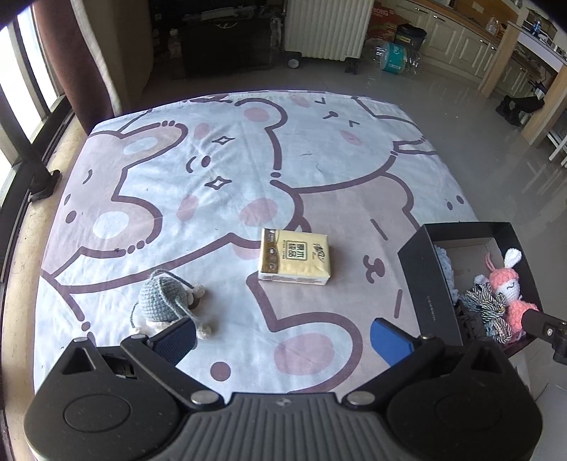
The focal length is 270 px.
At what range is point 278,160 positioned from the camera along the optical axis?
381mm

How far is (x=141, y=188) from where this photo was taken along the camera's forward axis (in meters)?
0.343

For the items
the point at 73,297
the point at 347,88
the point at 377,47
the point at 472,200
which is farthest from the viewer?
the point at 377,47

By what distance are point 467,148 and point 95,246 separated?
1199mm

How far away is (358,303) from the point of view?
289 mm

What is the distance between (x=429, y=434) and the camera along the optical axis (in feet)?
0.139

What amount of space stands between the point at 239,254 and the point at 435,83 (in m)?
1.631

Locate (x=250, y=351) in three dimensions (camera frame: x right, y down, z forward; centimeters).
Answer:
(-3.3, 9.4, 25.7)

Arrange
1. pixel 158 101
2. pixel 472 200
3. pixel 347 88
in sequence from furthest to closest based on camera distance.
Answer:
1. pixel 347 88
2. pixel 158 101
3. pixel 472 200

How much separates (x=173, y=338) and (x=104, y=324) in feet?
0.738

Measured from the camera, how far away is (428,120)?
843mm

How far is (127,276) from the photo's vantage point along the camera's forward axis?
0.282 meters

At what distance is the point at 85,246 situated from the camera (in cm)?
29.8

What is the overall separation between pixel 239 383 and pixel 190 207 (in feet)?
0.739

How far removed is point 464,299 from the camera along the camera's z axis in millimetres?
285

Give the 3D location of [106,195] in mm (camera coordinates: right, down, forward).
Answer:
(-275, -99, 338)

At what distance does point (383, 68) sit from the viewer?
3.347 ft

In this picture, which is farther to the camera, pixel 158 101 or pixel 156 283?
pixel 158 101

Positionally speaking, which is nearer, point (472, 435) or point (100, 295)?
point (472, 435)

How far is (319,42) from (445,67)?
1.301 m

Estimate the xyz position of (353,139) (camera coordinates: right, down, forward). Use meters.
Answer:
(0.126, -0.212, 0.426)

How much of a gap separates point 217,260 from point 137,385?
244mm

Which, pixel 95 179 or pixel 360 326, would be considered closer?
pixel 360 326
